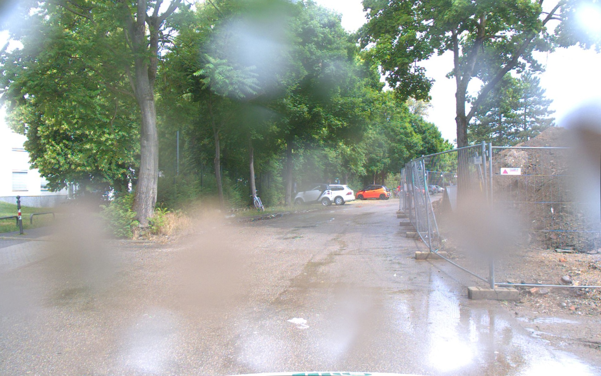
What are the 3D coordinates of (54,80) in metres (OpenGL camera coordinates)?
(-6.43, 2.56, -12.97)

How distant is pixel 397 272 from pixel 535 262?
2699 mm

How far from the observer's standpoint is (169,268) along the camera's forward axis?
9291 mm

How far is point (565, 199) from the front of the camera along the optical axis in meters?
14.1

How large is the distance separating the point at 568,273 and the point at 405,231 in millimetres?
7240

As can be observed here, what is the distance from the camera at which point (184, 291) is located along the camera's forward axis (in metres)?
7.25

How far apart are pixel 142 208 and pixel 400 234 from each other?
7.12 m

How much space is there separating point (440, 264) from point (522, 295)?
9.15 feet

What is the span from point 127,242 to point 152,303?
665 cm

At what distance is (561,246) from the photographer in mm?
11991

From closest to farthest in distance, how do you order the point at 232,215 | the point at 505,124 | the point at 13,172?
1. the point at 232,215
2. the point at 13,172
3. the point at 505,124

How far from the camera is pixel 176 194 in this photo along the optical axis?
54.8 ft

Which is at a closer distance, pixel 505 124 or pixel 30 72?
pixel 30 72

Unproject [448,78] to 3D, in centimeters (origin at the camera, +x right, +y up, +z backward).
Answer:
(541, 383, -1917)

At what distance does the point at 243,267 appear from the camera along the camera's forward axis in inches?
367

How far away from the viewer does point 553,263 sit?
896 cm

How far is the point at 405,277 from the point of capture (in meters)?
8.27

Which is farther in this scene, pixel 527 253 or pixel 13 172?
pixel 13 172

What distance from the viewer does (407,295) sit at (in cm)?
683

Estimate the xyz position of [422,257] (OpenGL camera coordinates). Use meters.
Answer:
(2.36, -1.38, -10.21)

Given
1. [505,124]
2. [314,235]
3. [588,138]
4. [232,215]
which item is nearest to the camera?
[314,235]

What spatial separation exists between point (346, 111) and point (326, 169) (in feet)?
60.7

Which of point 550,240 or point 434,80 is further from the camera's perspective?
point 434,80
